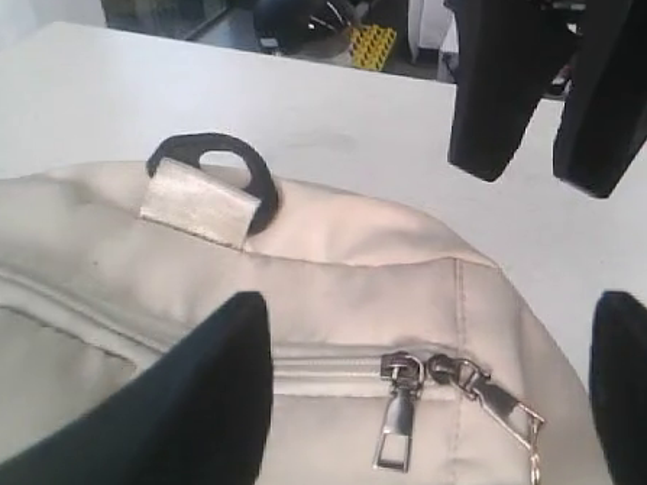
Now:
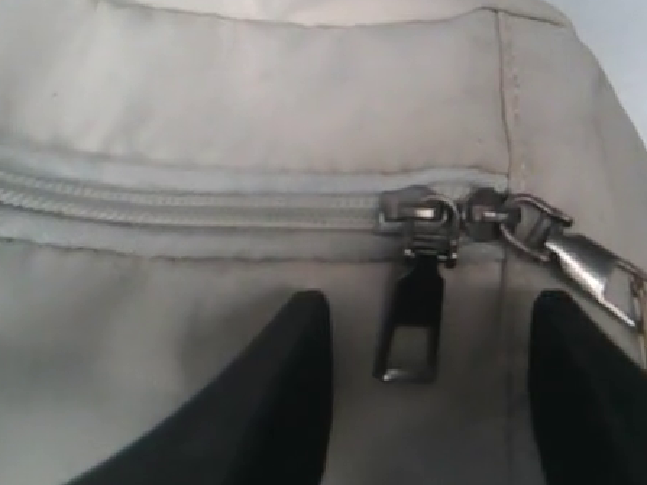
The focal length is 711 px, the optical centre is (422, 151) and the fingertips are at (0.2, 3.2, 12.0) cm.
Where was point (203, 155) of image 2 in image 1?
[290, 337]
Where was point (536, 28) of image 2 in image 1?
[477, 269]
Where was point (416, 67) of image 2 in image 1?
[405, 285]
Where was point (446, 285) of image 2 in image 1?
[415, 410]
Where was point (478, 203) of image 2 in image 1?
[435, 362]
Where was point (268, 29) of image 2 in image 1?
[330, 268]
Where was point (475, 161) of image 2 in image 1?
[437, 340]
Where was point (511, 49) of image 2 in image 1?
[462, 280]
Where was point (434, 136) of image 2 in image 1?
[409, 325]
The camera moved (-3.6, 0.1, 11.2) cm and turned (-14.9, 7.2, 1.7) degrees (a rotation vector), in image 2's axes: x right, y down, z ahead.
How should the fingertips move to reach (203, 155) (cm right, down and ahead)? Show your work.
Same point in image 1: (290, 337)
Lens distortion: small
With the camera's turn undone = (290, 337) rotated by (14.9, -7.2, -1.7) degrees = (204, 156)
Parallax in x = 204 - 203 = 1 px, too small to triangulate
Depth by eye ≈ 12.3 cm
Right of the camera = (x - centre x) × depth / focal length = (203 - 422) × 12.3 / 711 = -3.8 cm
Down from the camera = (y - centre y) × depth / focal length = (155 - 151) × 12.3 / 711 = 0.1 cm
From the fingertips = (right, down, depth) - fingertips = (-3.8, 0.1, 12.3) - (0.2, 3.2, 12.0) = (-4.0, -3.1, 0.3) cm
Would the fingertips close on that exact spot? no
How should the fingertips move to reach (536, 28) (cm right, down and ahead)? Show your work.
Same point in image 1: (477, 269)
Lens distortion: small
With the camera's turn undone = (477, 269) rotated by (14.9, -7.2, -1.7) degrees = (388, 82)
Parallax in x = 388 - 536 = -148 px
Pixels from centre = 388 - 422 = -34 px
Depth = (focal length × move right - pixels from centre × move ahead) / parallax = (711 × (-3.6) - (-34) × 11.2) / (-148) = (-2559.6 - (-380.8)) / (-148) = -2178.8 / (-148) = 14.7 cm
Right of the camera = (x - centre x) × depth / focal length = (536 - 422) × 14.7 / 711 = 2.4 cm
Down from the camera = (y - centre y) × depth / focal length = (28 - 151) × 14.7 / 711 = -2.5 cm
From the fingertips = (right, down, depth) - fingertips = (2.4, -2.5, 14.7) - (0.2, 3.2, 12.0) = (2.2, -5.7, 2.7) cm
Would the fingertips close on that exact spot? no
